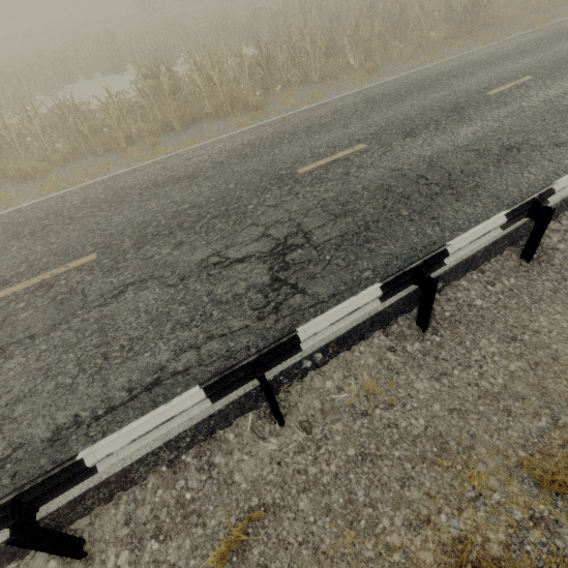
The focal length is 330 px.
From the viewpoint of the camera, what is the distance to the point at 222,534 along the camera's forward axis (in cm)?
299

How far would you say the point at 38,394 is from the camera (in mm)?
4072

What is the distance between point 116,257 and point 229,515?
4.32 meters

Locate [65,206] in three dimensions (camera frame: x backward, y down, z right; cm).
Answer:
(-749, -173, -479)

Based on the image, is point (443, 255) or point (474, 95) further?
point (474, 95)

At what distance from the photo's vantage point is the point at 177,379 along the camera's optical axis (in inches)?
155

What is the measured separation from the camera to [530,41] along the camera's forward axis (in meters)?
11.2

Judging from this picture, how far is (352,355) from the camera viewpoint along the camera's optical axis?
12.9ft

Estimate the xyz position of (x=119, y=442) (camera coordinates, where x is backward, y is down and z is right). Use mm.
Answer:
(-2837, 1297, -1344)

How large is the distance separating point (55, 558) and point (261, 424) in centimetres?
204

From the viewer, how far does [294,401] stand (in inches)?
145

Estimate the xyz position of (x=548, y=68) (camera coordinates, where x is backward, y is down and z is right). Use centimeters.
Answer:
(-889, -614, 756)

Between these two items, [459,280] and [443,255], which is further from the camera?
[459,280]

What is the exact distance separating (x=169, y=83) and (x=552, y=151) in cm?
969

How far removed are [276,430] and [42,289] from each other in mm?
4408

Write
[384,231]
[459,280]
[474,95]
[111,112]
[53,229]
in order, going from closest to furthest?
[459,280], [384,231], [53,229], [474,95], [111,112]

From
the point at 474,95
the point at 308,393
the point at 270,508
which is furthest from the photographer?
the point at 474,95

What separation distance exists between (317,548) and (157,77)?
1133 centimetres

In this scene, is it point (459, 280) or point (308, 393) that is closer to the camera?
point (308, 393)

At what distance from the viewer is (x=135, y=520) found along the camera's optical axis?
317 centimetres

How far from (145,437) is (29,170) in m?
9.57

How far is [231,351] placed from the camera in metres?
4.09
